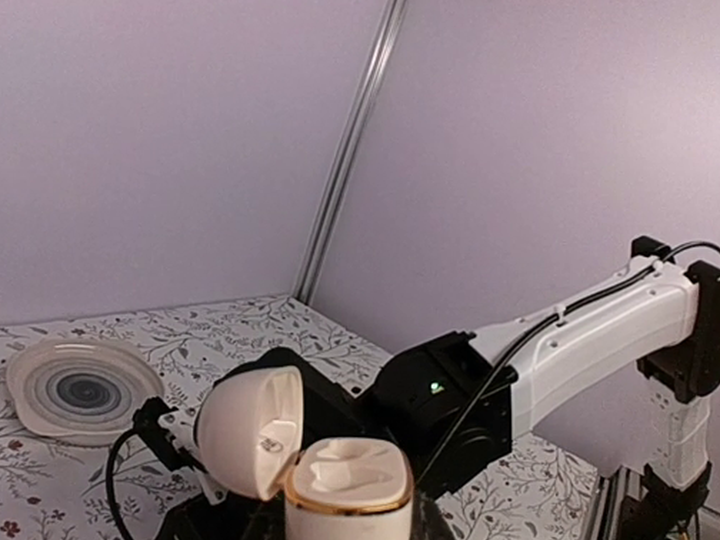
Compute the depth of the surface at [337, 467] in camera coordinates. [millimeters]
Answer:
Around 79mm
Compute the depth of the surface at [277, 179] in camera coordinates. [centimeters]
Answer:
Around 87.6cm
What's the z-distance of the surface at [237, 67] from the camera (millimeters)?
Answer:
Around 693mm
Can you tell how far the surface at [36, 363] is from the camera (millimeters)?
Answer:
Around 476mm
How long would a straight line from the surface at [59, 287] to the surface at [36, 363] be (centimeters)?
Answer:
Around 14.9cm
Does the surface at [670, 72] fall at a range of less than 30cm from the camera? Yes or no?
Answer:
No
